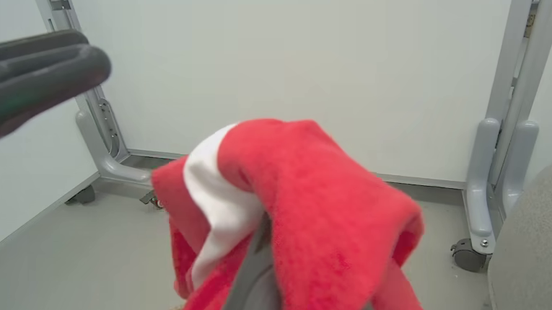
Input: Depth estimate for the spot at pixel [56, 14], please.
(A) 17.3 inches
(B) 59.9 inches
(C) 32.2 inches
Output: C
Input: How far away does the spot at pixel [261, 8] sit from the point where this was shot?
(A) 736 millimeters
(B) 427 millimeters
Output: A
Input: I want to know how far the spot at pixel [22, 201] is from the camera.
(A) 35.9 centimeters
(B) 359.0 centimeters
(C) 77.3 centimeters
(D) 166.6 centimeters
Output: C
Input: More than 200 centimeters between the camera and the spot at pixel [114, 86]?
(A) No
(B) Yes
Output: A
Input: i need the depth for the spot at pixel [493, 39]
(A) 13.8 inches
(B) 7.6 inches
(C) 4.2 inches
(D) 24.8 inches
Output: D
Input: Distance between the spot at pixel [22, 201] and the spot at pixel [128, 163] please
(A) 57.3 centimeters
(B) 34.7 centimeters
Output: B
